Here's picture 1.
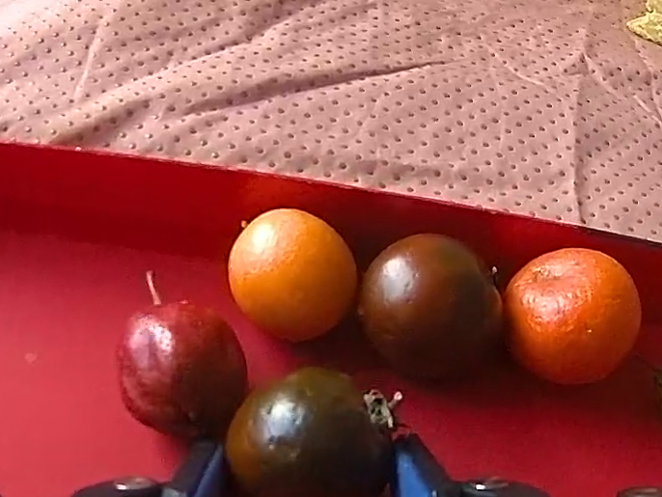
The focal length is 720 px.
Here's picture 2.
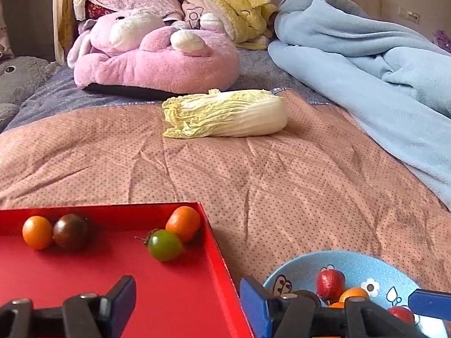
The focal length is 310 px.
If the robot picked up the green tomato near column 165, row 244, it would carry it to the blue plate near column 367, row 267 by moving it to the right in the frame.
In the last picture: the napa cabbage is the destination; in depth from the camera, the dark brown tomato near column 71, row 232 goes farther
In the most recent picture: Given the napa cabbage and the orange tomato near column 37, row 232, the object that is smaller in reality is the orange tomato.
